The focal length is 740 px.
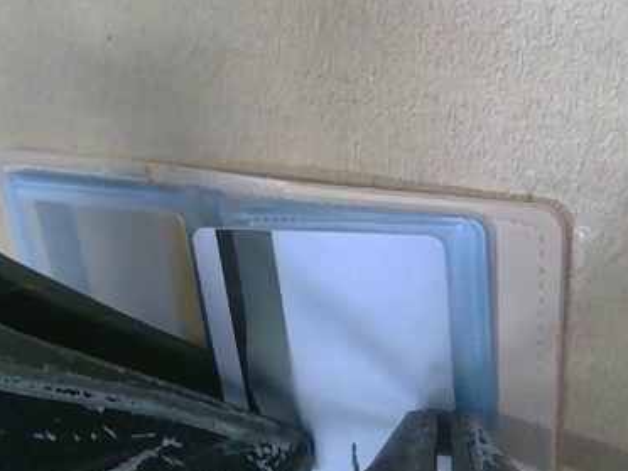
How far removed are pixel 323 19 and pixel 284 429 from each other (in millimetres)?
84

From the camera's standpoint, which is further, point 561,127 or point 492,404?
point 492,404

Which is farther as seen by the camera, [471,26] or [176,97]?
[176,97]

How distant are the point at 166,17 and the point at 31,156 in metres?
0.066

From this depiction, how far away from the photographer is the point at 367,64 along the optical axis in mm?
141

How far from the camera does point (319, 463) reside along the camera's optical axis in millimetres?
170

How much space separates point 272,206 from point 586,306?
7.1cm

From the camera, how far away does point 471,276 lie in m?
0.137

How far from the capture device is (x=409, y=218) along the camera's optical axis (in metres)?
0.143

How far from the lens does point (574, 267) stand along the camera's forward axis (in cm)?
12.6

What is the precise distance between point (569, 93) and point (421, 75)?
2.8cm

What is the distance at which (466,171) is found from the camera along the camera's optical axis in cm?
13.4

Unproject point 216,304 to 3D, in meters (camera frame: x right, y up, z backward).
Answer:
(-0.021, -0.016, -0.173)

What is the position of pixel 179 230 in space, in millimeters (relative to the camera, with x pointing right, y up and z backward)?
(-31, 1, -186)

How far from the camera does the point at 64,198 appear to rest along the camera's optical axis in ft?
0.685

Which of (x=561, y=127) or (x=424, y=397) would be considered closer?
(x=561, y=127)

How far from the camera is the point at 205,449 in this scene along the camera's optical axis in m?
0.147

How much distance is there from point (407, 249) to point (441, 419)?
35mm

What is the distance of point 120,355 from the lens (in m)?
0.159

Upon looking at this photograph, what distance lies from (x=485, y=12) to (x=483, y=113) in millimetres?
17

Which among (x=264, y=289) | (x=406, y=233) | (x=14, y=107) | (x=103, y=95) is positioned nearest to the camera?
(x=406, y=233)

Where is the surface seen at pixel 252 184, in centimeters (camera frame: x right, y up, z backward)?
(-1.3, 1.1, -16.7)

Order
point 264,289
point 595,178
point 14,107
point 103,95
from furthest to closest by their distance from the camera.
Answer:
1. point 14,107
2. point 103,95
3. point 264,289
4. point 595,178
